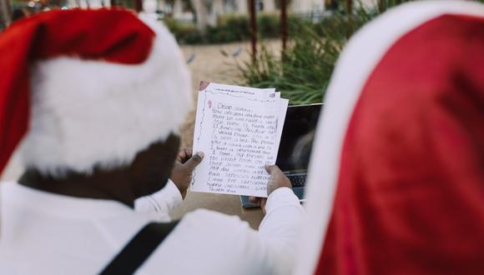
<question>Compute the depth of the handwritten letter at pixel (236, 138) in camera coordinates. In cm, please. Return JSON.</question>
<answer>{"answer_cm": 158.8}</answer>
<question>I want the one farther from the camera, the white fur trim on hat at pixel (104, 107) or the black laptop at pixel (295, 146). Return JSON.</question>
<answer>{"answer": "black laptop"}</answer>
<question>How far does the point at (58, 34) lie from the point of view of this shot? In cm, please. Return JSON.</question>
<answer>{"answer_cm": 113.3}</answer>
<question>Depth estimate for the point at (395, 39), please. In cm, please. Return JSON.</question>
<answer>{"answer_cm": 104.9}</answer>
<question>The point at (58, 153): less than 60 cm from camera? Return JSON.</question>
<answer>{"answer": false}</answer>
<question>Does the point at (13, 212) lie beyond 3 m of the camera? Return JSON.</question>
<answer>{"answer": false}</answer>
